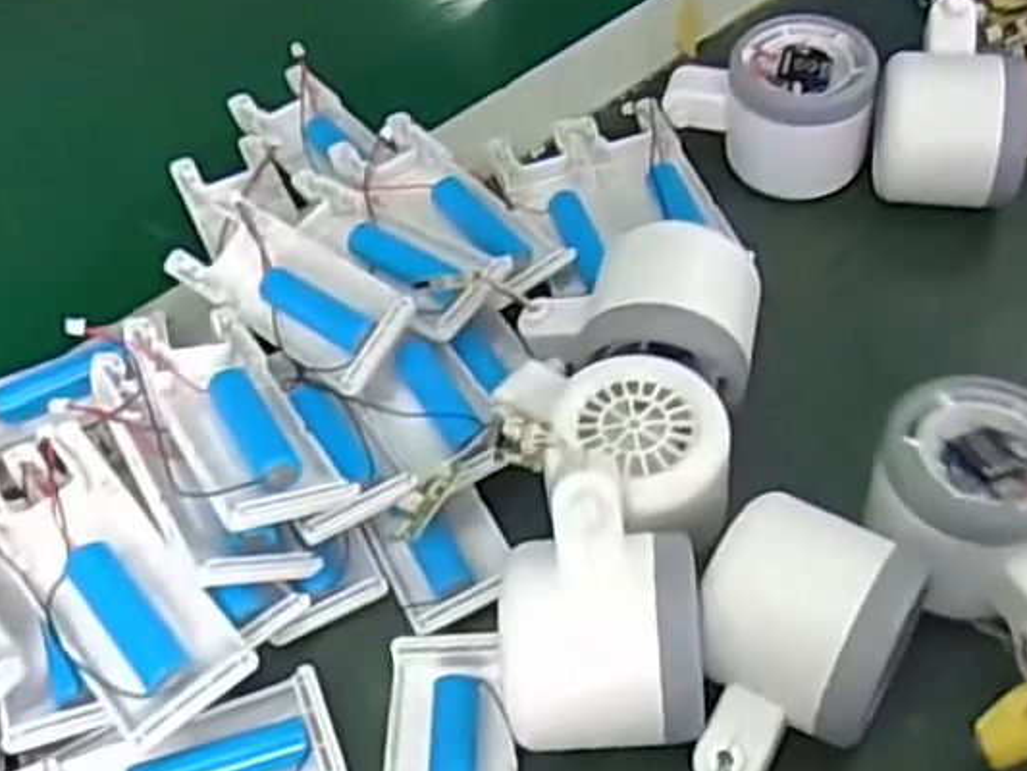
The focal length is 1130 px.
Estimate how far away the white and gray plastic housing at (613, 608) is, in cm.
31.8
